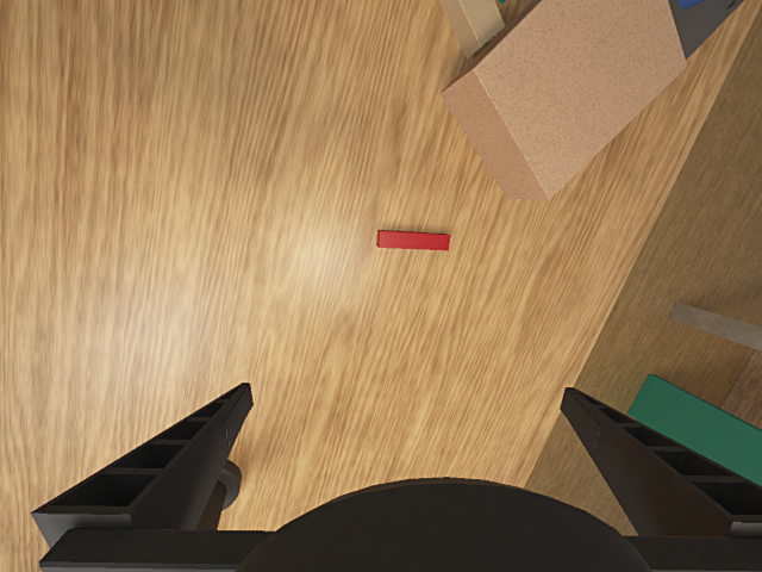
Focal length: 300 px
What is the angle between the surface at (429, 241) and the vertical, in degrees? 89°
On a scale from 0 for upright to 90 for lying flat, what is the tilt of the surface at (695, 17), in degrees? 90°
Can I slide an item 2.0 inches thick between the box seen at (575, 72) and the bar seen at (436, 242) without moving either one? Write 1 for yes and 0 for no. 1
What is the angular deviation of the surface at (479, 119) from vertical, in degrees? 0°
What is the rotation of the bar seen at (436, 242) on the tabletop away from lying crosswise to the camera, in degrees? 5°
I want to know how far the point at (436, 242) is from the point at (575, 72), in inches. 8.9 inches
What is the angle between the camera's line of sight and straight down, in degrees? 22°
